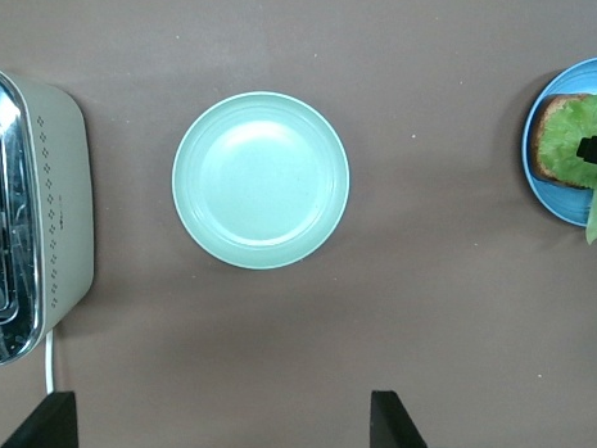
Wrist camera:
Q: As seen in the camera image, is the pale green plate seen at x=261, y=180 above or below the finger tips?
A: Above.
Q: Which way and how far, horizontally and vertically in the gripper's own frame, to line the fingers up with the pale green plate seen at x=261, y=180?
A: Right 0.6 in; up 2.5 in.
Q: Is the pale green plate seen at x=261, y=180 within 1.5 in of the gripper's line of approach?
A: Nope.
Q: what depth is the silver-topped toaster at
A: 15.8 in.
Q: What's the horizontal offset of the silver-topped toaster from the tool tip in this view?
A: Left 6.7 in.
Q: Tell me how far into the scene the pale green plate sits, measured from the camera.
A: 22.7 in.
